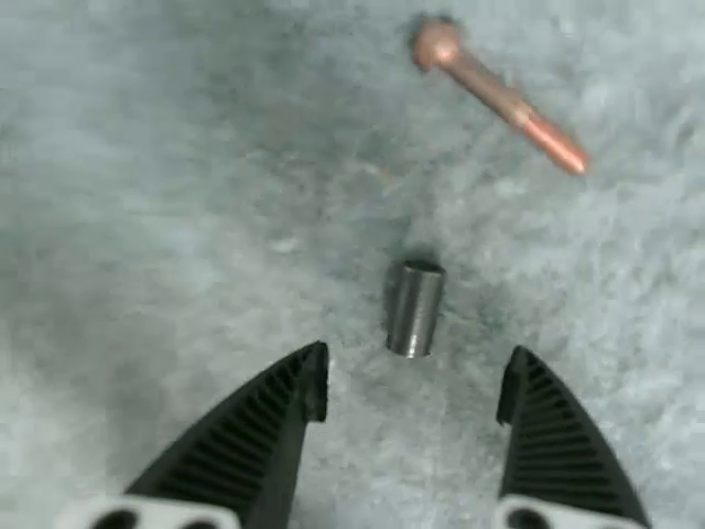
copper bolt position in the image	496,98
